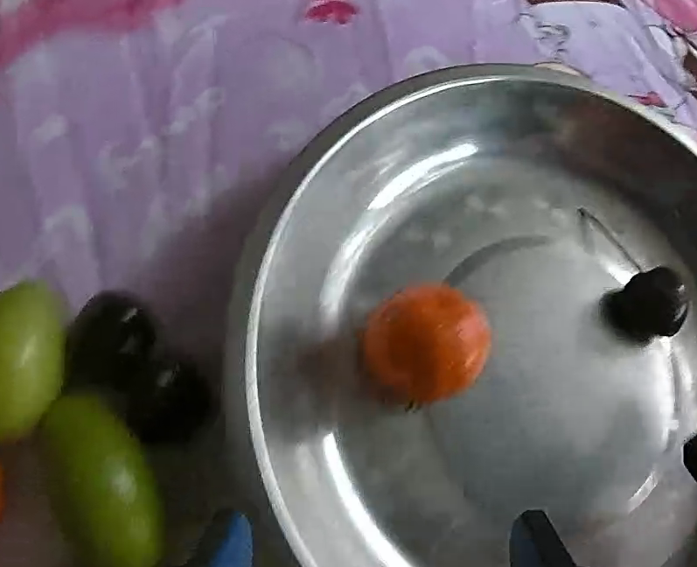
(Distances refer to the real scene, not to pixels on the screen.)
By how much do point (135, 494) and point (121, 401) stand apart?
3.2 centimetres

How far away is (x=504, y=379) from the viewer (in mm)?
180

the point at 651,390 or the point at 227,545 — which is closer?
the point at 227,545

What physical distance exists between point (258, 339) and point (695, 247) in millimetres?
192

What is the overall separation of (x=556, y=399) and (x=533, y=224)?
0.069m

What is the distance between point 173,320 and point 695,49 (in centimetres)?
33.4

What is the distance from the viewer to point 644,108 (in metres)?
0.193

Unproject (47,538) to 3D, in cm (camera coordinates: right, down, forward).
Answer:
(-10.3, 8.0, 14.5)

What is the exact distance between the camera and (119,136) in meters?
0.196

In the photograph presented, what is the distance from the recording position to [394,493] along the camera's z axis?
160mm

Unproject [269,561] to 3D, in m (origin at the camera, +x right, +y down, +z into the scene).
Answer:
(-0.026, 0.086, 0.151)

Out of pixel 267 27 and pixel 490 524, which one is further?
pixel 267 27

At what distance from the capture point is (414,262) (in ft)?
0.622

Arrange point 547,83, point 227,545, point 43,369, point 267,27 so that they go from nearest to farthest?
point 227,545 < point 43,369 < point 547,83 < point 267,27

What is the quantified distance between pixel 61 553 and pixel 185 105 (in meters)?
0.173

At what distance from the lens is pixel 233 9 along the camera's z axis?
0.227 metres

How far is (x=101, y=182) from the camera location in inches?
7.43

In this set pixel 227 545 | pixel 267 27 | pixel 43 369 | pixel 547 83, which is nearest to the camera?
pixel 227 545

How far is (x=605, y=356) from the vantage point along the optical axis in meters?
0.188

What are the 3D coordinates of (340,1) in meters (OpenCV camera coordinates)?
(-0.005, -0.138, 0.236)

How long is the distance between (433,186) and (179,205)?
0.301 feet

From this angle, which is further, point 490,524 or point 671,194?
point 671,194

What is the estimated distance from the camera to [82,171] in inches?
7.46
